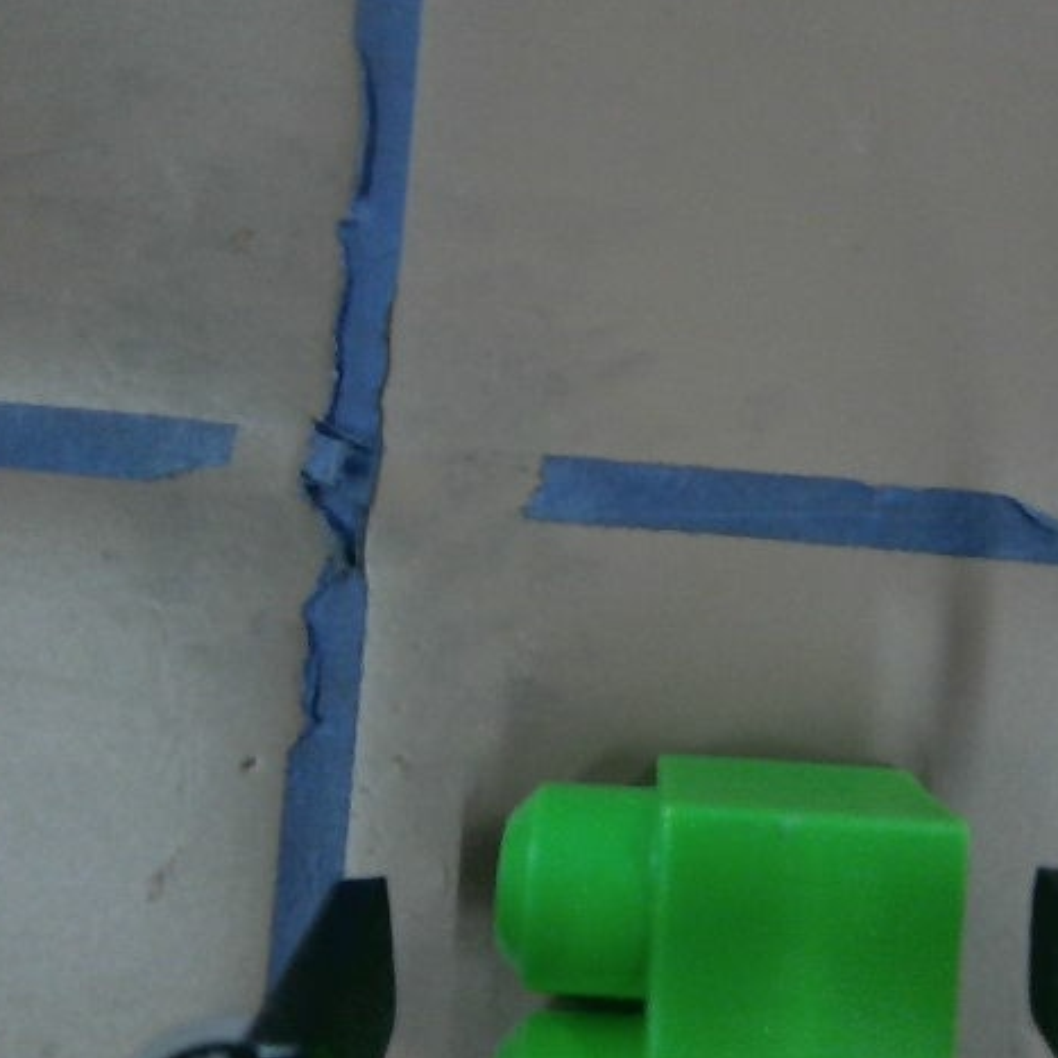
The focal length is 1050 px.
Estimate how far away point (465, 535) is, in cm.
16.0
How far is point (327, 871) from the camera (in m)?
0.16
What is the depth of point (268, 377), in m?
0.16
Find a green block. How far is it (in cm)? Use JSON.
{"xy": [775, 905], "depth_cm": 12.7}
